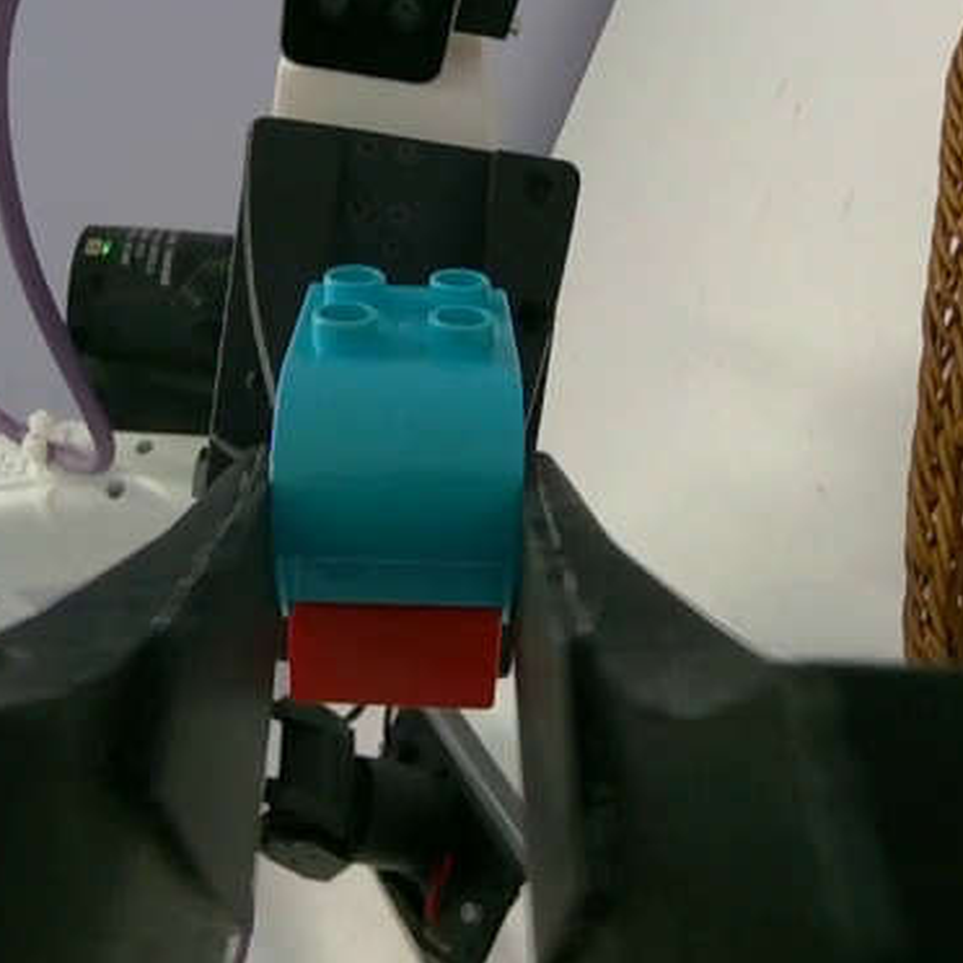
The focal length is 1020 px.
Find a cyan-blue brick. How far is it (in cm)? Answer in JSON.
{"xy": [399, 397], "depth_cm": 13.3}
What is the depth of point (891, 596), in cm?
42.1
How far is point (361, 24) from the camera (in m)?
0.245
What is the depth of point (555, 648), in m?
0.076
